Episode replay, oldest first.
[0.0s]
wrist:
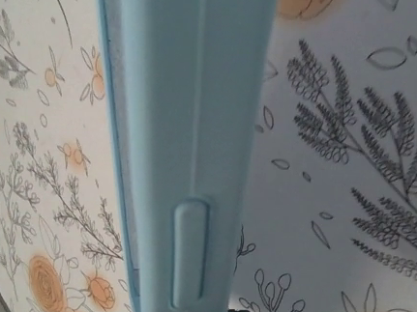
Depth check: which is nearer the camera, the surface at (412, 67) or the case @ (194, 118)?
The case @ (194, 118)

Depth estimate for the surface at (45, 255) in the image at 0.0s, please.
22.9 cm

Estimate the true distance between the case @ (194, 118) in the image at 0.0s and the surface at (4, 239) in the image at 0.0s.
25.9 cm

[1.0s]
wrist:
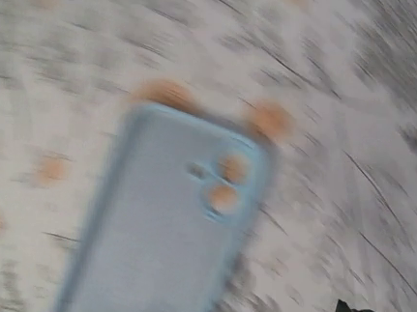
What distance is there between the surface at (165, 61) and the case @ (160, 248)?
9.9 cm

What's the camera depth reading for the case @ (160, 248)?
21.4 cm

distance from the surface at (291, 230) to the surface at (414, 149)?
7.1 cm

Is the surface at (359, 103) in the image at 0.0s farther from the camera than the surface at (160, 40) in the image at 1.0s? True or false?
False

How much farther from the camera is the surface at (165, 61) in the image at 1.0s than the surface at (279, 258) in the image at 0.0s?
9.3 cm

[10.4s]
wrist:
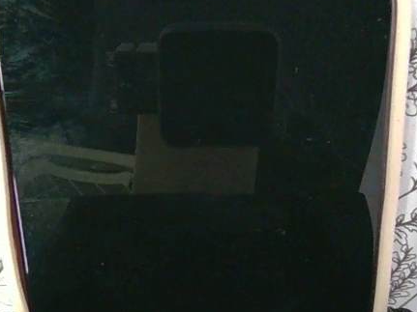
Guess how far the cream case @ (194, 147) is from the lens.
8.3 cm

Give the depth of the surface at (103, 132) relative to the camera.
8.2 cm

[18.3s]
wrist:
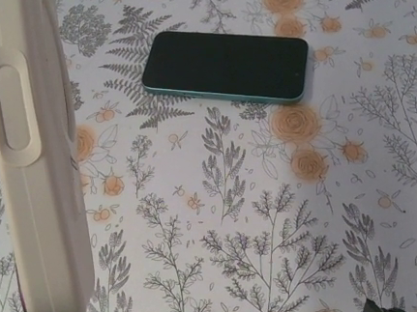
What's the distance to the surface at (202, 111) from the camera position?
37.5 cm

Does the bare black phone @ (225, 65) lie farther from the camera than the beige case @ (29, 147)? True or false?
True

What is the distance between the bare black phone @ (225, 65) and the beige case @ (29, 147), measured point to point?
31.2 cm

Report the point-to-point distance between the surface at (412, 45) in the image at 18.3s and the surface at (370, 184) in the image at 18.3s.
14.9 cm

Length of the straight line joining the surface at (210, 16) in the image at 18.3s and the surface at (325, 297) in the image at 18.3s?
28.9 cm

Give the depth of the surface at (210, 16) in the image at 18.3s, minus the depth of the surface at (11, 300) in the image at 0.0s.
15.6 cm

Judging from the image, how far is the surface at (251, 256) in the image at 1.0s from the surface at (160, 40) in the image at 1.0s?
12.2 cm

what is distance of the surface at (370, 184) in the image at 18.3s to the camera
32.8 cm

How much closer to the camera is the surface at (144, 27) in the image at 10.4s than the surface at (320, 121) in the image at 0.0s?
3.6 cm

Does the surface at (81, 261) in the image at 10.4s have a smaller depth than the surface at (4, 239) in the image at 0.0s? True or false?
True

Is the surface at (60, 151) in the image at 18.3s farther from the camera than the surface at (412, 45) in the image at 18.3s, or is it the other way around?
The surface at (412, 45) in the image at 18.3s

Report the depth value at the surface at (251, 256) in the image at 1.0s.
21.0 cm

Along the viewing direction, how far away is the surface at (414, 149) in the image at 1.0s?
20.5 cm

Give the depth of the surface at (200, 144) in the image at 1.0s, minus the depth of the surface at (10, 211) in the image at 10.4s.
13.0 cm

